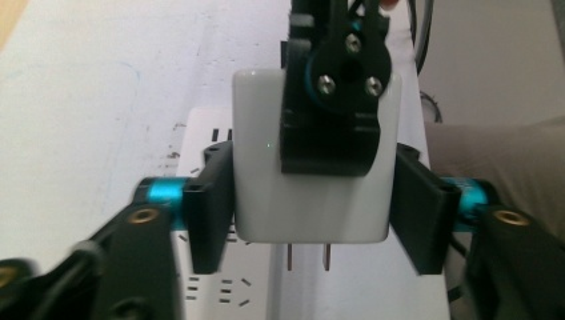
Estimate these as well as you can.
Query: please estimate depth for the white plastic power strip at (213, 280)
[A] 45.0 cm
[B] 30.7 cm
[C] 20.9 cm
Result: C
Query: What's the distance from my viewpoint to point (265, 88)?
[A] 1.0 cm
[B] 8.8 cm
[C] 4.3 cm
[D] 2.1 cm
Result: B
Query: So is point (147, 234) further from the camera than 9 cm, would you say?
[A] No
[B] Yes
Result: A
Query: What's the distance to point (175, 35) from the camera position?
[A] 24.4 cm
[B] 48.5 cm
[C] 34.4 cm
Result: C
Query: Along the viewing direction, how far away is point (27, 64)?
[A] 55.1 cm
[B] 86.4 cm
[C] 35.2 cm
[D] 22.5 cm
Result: C
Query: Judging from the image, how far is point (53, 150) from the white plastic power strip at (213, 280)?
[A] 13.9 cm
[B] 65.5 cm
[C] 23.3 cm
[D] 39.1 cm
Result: C
